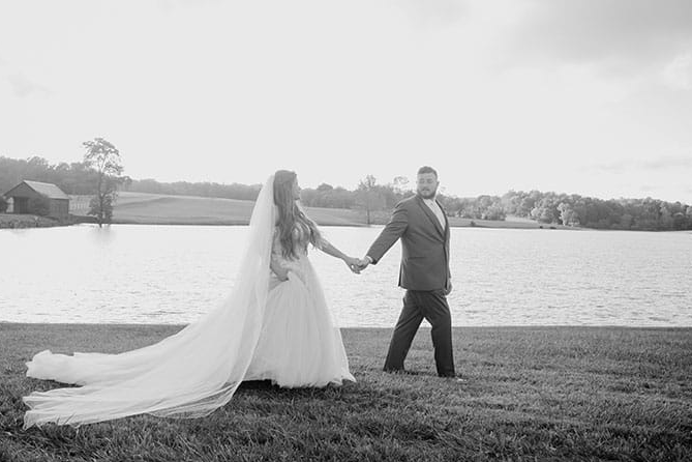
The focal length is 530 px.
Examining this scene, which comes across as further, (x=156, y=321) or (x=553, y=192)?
(x=553, y=192)

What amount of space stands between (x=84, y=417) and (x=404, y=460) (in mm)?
2411

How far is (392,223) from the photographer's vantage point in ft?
20.7

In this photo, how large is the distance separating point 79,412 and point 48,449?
22.3 inches

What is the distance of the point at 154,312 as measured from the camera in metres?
13.3

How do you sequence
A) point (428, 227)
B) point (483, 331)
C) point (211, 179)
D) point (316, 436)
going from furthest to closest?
point (211, 179) > point (483, 331) > point (428, 227) > point (316, 436)

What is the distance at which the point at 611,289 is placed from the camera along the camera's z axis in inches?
815

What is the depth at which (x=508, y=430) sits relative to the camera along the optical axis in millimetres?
4119

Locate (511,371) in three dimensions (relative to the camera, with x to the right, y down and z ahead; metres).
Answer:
(1.94, 1.64, 6.42)

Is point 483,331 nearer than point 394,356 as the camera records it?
No

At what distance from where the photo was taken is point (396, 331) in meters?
6.35

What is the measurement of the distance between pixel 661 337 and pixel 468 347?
146 inches

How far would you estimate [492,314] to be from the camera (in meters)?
14.9

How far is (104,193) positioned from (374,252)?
42.6 metres

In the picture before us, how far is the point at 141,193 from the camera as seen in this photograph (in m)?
49.7

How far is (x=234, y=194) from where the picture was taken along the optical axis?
41980 millimetres

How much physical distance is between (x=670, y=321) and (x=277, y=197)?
1243cm

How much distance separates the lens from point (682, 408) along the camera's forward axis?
190 inches

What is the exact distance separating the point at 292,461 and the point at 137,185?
48.5m

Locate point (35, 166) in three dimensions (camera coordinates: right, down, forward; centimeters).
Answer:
(-2215, -461, 3624)

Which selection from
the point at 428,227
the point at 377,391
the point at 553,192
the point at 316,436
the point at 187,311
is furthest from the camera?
the point at 553,192

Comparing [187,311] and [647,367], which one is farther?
[187,311]

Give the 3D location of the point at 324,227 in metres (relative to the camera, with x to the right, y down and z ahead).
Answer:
(-1.95, -0.36, 46.23)
